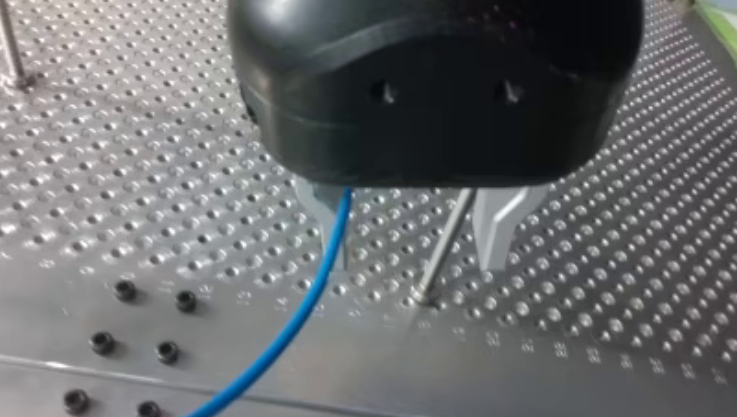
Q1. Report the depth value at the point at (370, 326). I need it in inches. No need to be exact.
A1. 12 inches

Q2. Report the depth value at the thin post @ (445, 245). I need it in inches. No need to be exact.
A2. 12 inches

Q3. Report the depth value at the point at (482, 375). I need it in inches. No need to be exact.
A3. 12 inches

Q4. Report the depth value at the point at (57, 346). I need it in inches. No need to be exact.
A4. 10 inches

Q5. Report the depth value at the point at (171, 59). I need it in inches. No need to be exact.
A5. 17 inches

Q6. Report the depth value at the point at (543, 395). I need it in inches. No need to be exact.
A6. 12 inches

